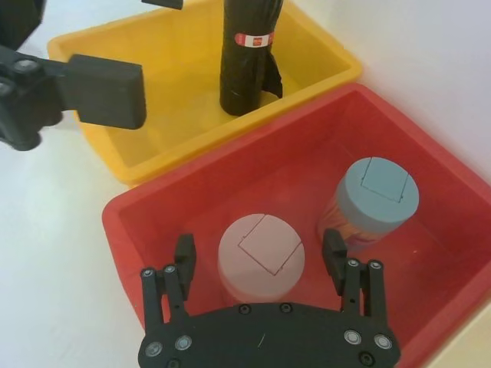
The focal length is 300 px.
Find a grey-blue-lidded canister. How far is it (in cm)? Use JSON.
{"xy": [376, 199], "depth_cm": 19.1}
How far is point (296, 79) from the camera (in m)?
0.34
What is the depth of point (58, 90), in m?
0.08
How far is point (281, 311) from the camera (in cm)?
11.2
